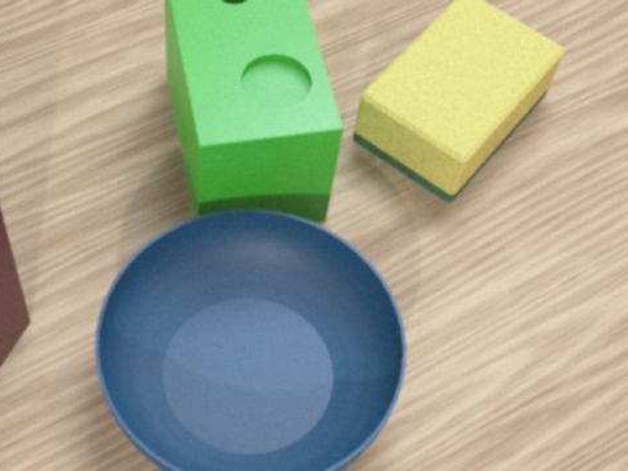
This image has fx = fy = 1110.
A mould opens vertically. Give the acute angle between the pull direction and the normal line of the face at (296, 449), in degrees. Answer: 26°
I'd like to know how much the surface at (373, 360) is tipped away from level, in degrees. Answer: 42°
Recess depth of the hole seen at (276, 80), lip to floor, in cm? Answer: 0.5cm
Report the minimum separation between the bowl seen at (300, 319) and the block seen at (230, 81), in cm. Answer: 0.9cm
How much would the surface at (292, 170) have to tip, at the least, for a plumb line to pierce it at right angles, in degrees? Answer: 90°
